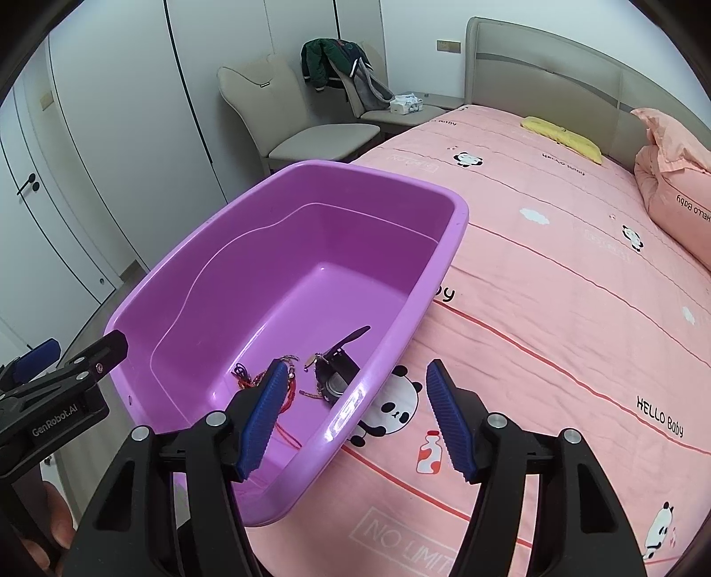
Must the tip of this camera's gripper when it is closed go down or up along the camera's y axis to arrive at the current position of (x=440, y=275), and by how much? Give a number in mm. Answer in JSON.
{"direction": "up", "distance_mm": 57}

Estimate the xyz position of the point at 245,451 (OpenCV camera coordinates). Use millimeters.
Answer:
(-33, 44, 67)

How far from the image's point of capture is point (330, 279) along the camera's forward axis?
1.469ft

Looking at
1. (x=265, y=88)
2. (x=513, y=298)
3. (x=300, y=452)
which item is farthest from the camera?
(x=265, y=88)

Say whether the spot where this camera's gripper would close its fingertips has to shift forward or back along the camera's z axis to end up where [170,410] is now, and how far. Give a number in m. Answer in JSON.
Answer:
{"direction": "forward", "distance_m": 0.076}

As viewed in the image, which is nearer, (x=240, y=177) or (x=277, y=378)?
(x=277, y=378)

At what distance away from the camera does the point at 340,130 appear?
1.02m

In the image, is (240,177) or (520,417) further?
(240,177)

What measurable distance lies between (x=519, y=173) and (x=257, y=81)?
1.09 m

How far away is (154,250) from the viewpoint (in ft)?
3.22

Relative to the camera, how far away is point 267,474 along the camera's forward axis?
0.26m

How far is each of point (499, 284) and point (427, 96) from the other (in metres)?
1.73

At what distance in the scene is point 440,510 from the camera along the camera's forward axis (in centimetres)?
22.7

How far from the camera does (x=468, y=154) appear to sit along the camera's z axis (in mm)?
740

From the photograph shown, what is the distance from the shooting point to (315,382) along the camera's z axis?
1.117ft

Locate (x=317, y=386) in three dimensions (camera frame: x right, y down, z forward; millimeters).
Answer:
(-50, 106, 334)

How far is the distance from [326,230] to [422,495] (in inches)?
15.35

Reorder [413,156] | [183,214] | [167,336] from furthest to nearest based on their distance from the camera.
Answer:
[183,214] > [413,156] > [167,336]

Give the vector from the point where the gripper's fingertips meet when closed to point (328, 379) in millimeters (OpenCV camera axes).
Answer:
(-36, 54, 184)

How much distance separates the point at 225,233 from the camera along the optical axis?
0.29 m

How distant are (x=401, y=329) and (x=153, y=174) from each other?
1.22 m

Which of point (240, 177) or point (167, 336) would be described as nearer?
point (167, 336)

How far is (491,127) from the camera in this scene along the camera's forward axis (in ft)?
3.08

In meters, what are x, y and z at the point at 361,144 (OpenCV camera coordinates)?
(0.016, -0.616, 0.934)

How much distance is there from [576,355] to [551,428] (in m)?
0.13

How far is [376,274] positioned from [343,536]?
366 mm

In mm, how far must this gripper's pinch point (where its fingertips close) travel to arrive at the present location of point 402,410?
210
